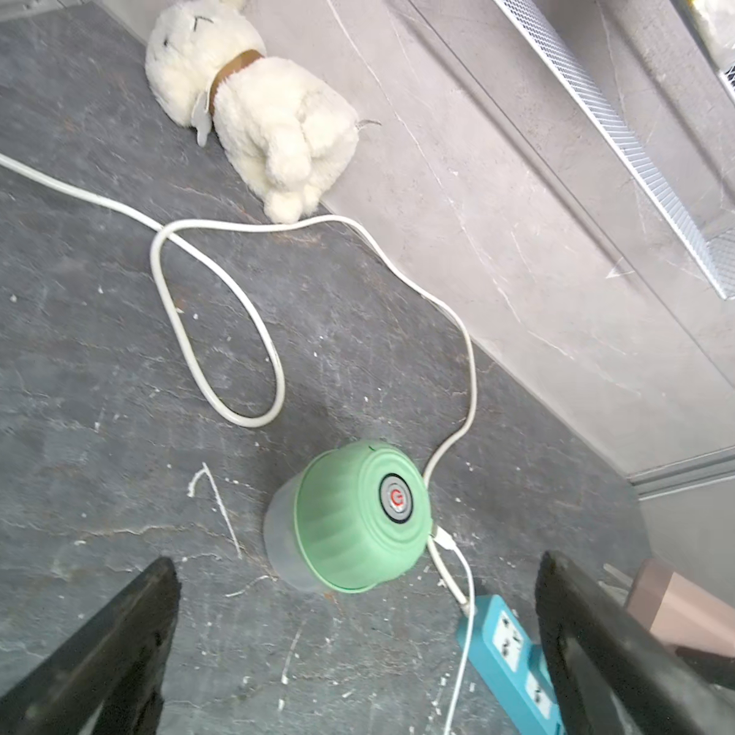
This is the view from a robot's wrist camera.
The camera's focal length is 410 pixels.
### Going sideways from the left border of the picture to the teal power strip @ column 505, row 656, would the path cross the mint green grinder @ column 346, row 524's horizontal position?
Yes.

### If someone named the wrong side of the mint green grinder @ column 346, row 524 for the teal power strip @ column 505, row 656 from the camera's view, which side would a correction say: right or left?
Right.

